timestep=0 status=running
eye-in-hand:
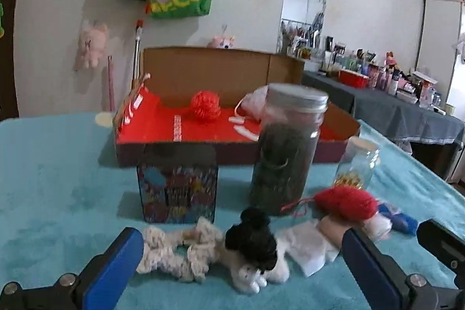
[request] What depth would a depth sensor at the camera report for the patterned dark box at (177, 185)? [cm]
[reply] Roughly 19.5 centimeters
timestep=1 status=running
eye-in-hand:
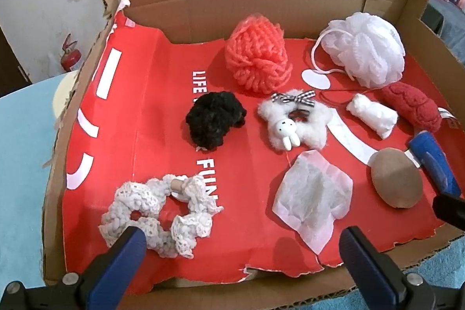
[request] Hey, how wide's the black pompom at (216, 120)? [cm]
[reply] Roughly 4.4 centimeters
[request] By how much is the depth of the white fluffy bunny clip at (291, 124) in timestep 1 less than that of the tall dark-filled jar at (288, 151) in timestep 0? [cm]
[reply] 4.0 centimeters
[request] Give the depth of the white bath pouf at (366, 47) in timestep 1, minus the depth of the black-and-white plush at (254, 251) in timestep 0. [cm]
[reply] 4.1 centimeters
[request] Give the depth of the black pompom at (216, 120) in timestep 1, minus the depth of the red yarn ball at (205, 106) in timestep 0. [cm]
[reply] -26.7 centimeters
